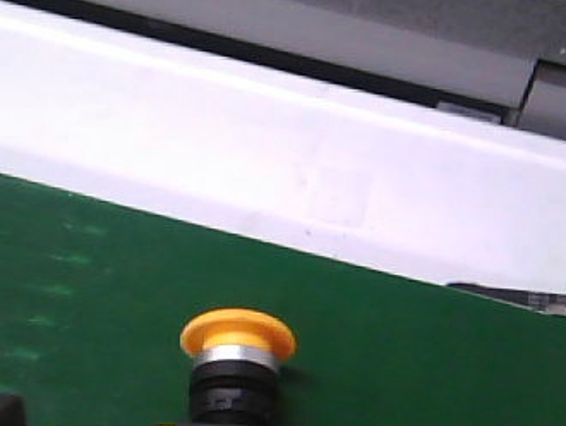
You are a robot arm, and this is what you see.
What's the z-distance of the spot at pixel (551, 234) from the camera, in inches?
17.4 inches
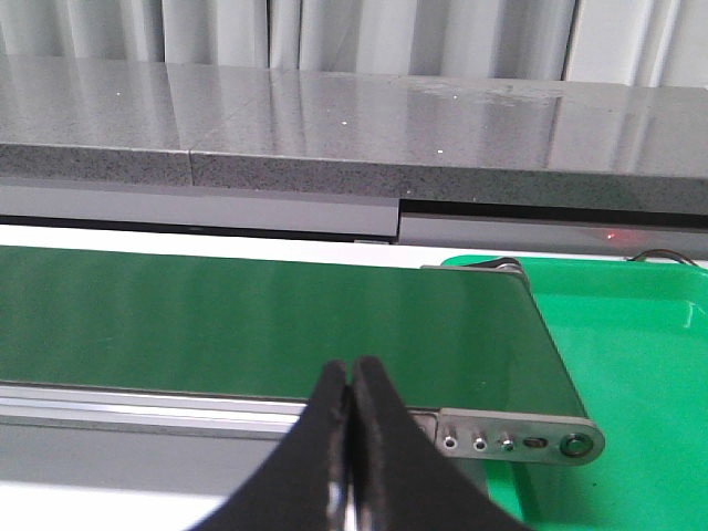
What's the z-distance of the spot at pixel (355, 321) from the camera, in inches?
13.3 inches
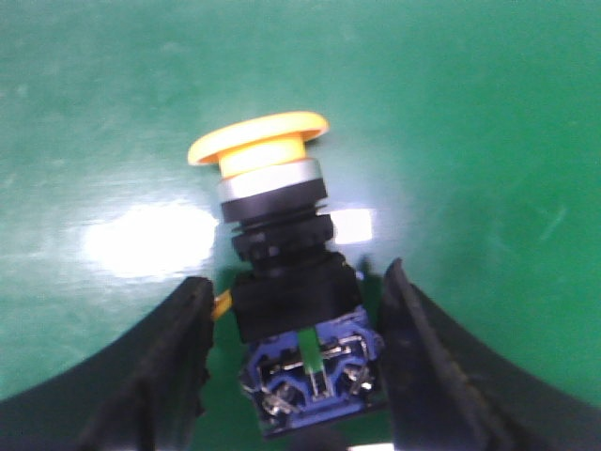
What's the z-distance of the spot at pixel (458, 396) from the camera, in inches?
3.0 inches
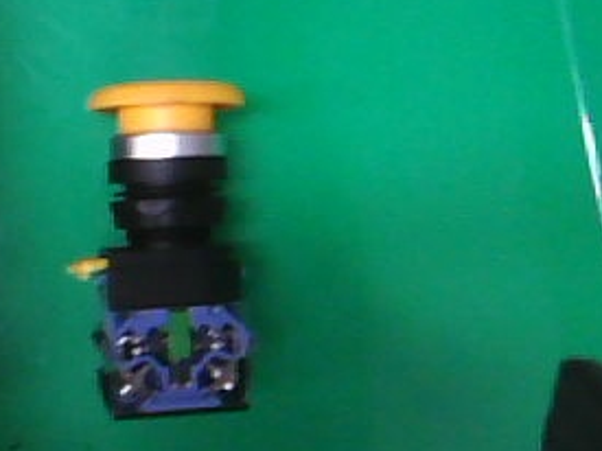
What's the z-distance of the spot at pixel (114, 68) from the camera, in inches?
11.2 inches
